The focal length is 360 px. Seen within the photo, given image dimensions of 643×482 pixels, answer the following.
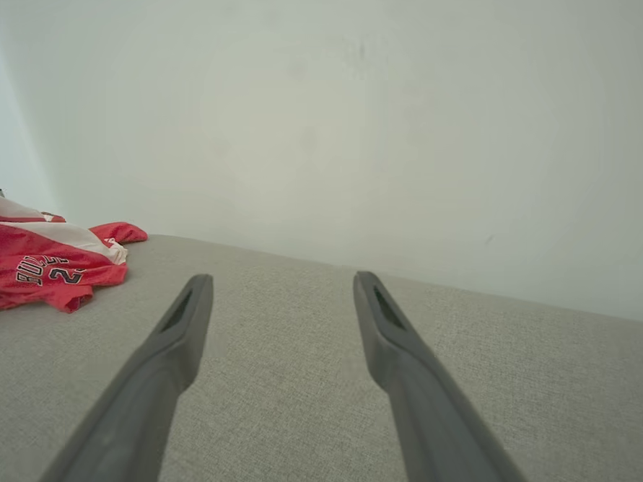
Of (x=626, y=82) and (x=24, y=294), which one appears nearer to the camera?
(x=24, y=294)

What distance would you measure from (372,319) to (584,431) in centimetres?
19.8

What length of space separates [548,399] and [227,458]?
20.2 centimetres

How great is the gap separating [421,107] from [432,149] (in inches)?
2.19

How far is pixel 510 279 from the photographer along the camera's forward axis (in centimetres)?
50.1

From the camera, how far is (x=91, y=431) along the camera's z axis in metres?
0.056

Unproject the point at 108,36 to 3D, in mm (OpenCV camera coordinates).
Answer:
(-411, -396, 679)

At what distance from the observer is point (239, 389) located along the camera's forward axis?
0.769 ft

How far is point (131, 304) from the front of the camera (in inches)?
13.71

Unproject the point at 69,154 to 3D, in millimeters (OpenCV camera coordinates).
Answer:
(-643, -223, 871)

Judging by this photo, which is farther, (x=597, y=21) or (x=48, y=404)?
(x=597, y=21)

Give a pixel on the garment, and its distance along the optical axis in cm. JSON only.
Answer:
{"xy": [14, 263], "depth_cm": 34.3}

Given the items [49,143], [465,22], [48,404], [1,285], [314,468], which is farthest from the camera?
[49,143]

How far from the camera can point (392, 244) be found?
1.842 feet

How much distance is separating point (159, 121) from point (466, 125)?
0.557 meters

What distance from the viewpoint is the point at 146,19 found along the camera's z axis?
0.627m

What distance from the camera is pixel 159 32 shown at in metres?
0.625

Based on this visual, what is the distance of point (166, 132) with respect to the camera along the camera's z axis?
0.696 meters
